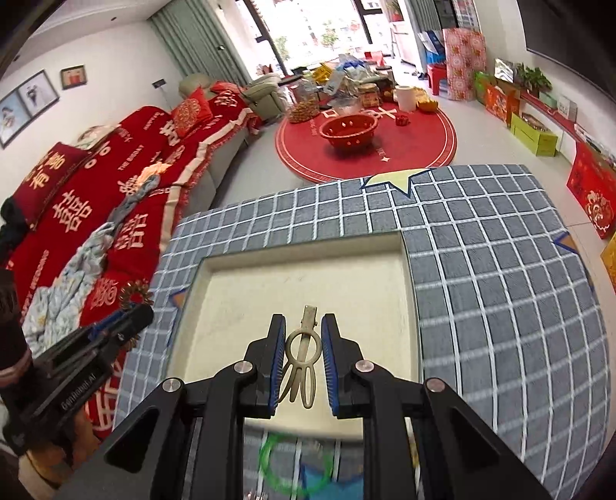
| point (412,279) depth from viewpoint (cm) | 21.2 |
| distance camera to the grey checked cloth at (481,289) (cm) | 20.7 |
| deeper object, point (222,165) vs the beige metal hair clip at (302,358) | point (222,165) |
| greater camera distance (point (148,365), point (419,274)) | point (148,365) |
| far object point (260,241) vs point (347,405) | point (260,241) |
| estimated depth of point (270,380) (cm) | 7.3 |
